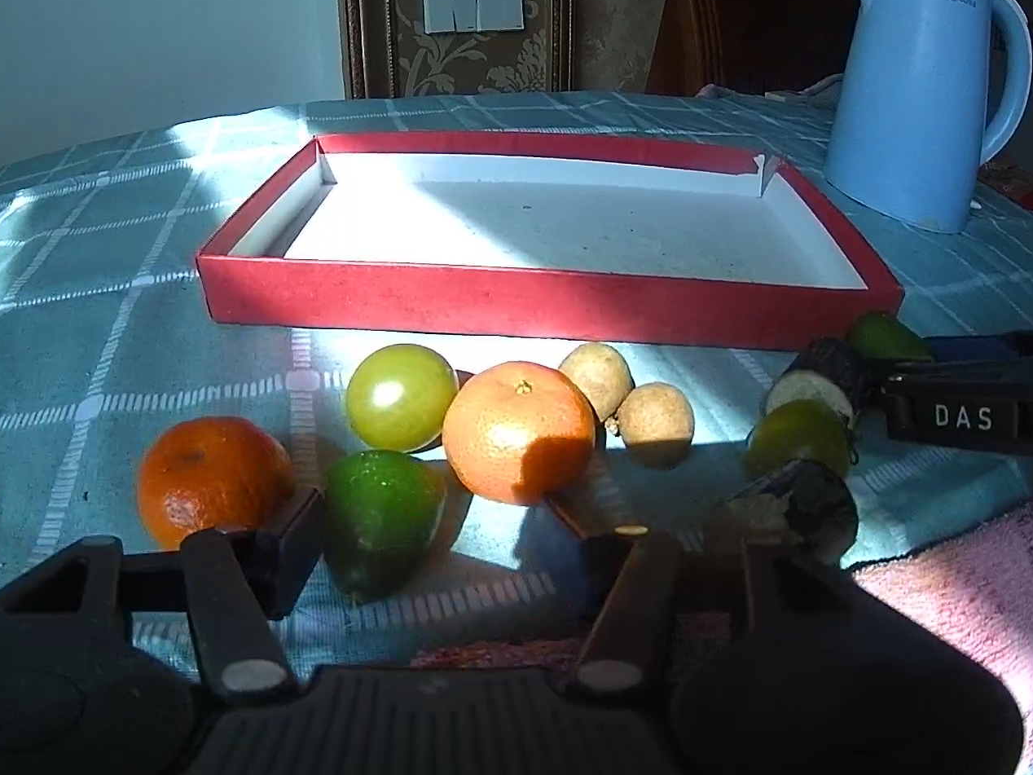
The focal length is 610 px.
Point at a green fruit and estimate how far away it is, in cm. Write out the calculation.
Location: (383, 498)
Edge pixels: (380, 598), (388, 450)
Apparent size = √((388 - 380)² + (598 - 450)²) = 148 px
Actual size ≈ 3.9 cm
Depth = focal length · actual size / apparent size = 610 · 3.9 / 148 = 16.1 cm
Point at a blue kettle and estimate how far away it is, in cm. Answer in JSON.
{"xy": [912, 137], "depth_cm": 34.6}
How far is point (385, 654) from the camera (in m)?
0.136
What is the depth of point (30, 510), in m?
0.173
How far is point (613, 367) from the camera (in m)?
0.193
